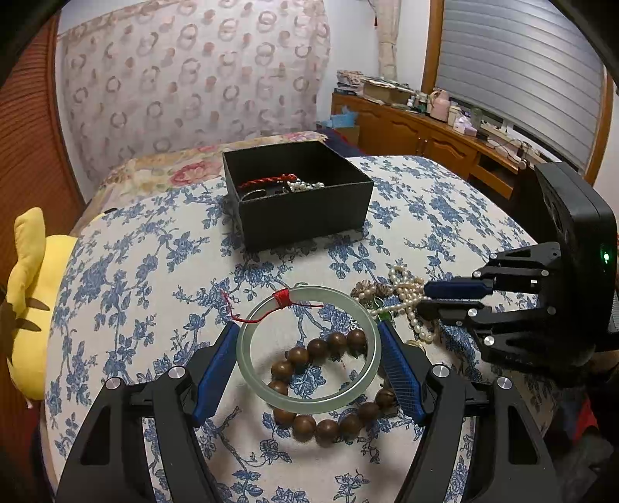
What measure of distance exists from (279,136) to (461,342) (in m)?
1.464

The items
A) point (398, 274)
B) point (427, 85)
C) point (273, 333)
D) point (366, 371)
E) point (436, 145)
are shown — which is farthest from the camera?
point (427, 85)

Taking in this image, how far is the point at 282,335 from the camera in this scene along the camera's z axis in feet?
0.537

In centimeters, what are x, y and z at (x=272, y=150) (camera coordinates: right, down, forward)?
(-4.6, -14.1, 27.3)

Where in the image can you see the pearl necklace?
(406, 289)

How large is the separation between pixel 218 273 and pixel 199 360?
12.8 centimetres

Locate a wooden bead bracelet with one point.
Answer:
(320,427)

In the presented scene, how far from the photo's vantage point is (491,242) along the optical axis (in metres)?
0.260

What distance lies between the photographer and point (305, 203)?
199 mm

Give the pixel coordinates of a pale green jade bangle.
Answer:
(310, 402)

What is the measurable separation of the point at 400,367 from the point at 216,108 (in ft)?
7.019

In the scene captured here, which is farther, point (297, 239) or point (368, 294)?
point (297, 239)

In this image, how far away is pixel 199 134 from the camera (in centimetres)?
163.9

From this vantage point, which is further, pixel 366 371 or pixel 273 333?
pixel 273 333

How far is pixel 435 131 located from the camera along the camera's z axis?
117.5cm

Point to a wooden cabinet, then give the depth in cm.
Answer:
(425, 131), 123.8 cm

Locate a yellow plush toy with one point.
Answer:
(31,289)

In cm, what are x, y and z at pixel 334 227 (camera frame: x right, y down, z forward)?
(2.5, -3.6, 23.6)

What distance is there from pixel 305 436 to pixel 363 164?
39.3cm

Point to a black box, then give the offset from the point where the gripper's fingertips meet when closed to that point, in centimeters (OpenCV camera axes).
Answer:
[305,216], offset (-0.3, -7.7, 8.0)

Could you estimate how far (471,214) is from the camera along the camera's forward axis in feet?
0.998

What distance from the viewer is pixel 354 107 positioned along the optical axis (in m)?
1.722

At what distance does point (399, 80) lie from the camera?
1574mm
